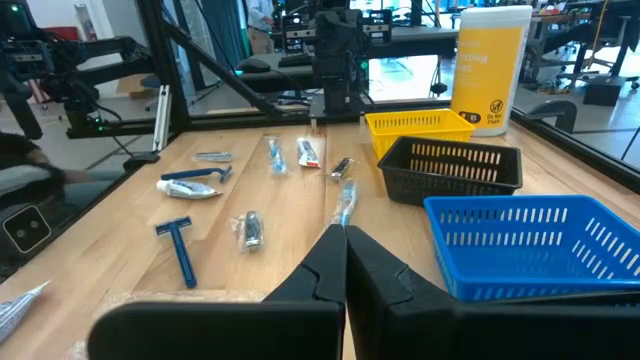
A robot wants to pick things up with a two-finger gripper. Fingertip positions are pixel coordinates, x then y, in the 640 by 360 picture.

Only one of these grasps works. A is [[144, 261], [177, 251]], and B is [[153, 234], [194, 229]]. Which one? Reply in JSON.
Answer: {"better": "B", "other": "finger_hits_object"}

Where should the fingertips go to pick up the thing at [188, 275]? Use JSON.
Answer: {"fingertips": [[165, 257], [197, 248]]}

